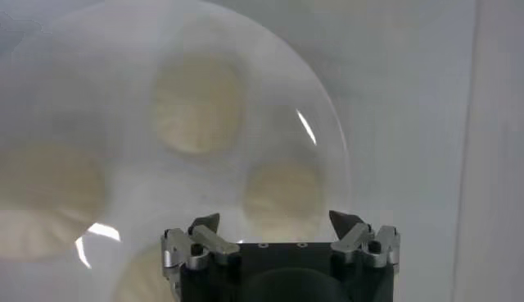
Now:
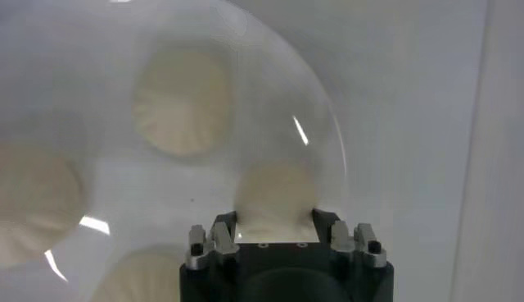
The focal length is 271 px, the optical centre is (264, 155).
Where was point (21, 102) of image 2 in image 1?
[54, 106]
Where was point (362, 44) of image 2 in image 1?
[359, 51]
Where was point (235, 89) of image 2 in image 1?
[244, 92]
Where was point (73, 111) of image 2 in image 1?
[98, 113]
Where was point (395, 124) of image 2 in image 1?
[392, 124]
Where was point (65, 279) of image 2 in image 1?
[89, 267]
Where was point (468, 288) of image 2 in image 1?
[467, 281]
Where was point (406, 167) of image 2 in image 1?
[403, 165]
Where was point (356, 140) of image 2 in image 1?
[356, 140]
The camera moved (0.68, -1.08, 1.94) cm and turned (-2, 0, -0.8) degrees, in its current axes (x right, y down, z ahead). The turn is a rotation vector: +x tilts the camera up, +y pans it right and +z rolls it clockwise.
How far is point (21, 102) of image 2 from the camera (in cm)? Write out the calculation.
Same point in image 1: (54, 106)
Lens distortion: small
Corrected for the turn = (54, 106) rotated by (2, 0, 0.8) degrees = (53, 93)
Shift in x = 53 - 21 = 32 px
Pixels from centre = 53 - 264 = -211 px
Depth = (focal length · move right - pixels from centre · move ahead) / shift = (271 · 0.68 - (-211) · 1.94) / 32 = (184.28 - (-409.34)) / 32 = 593.62 / 32 = 18.6 cm
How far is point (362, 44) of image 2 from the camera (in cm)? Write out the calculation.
Same point in image 1: (359, 51)
Lens distortion: small
Corrected for the turn = (359, 51) rotated by (2, 0, 0.8) degrees = (362, 41)
Shift in y = 41 - 44 = -3 px, too small to triangulate
Depth ≈ 27.3 cm
